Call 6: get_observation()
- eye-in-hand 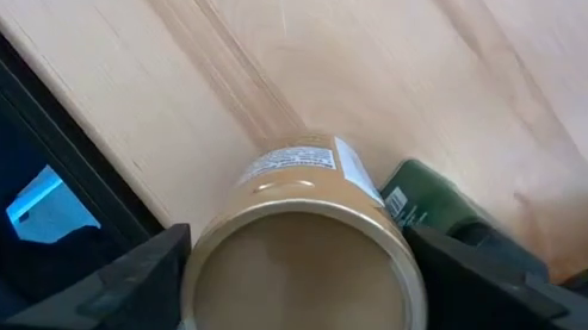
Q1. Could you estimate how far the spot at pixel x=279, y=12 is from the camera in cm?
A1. ~17.9 cm

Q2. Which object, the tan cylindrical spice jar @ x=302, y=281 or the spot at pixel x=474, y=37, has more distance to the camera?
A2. The spot at pixel x=474, y=37

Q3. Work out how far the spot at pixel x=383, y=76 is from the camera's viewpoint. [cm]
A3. ~18.2 cm

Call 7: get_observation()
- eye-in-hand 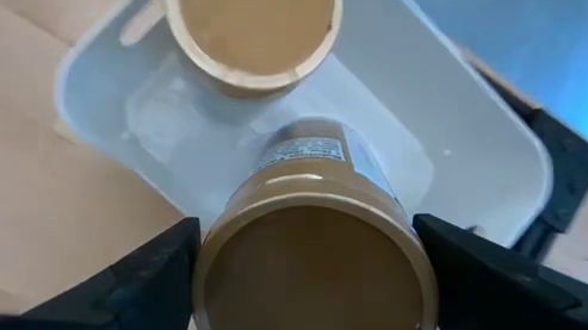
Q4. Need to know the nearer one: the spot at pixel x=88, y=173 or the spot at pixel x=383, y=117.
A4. The spot at pixel x=88, y=173

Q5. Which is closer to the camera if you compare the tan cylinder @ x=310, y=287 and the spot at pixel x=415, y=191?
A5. The tan cylinder @ x=310, y=287

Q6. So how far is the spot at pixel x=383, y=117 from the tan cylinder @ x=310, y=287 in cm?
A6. ~18.4 cm

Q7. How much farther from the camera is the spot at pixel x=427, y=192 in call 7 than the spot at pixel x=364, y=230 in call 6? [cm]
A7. 17.4 cm

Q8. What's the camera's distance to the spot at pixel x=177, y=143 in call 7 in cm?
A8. ~22.9 cm

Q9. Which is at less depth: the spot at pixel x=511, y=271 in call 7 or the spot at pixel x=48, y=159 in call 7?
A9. The spot at pixel x=511, y=271 in call 7

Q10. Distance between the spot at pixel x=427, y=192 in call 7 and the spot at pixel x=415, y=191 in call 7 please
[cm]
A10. ~0.8 cm

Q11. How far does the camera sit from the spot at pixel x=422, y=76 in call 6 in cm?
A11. ~18.0 cm

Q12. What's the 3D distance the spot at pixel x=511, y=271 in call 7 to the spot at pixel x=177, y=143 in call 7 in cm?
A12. ~19.3 cm

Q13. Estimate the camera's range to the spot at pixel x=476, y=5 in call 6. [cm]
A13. ~17.1 cm

